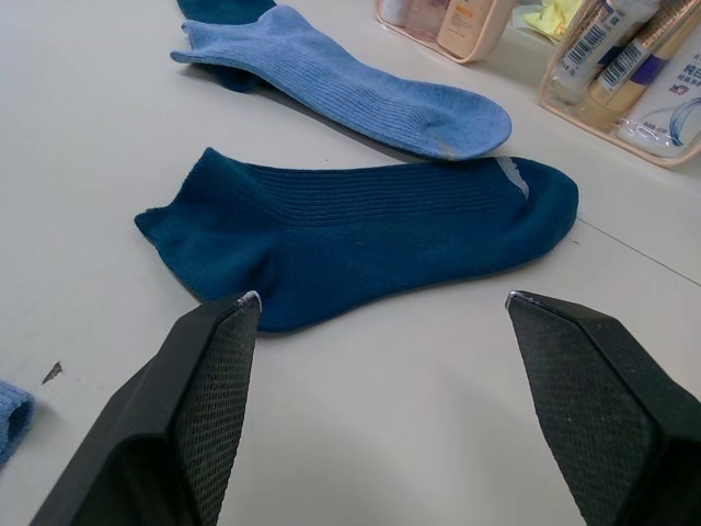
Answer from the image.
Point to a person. This photo doesn't show any person.
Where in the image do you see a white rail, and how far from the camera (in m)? I'd need a view that shows the white rail, and this one doesn't.
